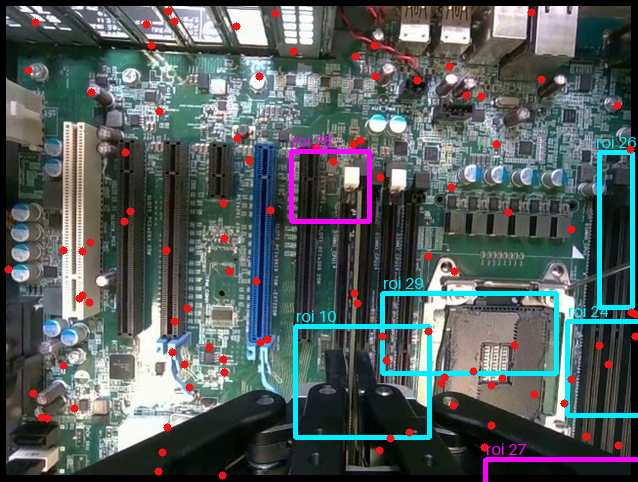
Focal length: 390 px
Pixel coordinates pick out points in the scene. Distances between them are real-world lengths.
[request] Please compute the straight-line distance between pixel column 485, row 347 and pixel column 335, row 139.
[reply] Straight line: 12.5 centimetres.
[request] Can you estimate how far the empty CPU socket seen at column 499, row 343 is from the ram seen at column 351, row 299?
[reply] roughly 7.7 centimetres
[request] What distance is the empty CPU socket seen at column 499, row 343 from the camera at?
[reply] 18.8 centimetres or so.
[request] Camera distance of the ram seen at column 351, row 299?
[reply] Maybe 18.2 centimetres.
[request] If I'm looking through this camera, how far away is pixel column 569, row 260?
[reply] Around 18.8 centimetres.
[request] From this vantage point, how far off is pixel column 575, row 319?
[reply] It's roughly 19.1 centimetres from the lens.
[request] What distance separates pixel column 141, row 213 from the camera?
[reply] Close to 17.9 centimetres.
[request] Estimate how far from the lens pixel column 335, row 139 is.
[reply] Looks like 18.2 centimetres.
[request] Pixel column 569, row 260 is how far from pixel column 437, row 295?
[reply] 6.9 centimetres or so.
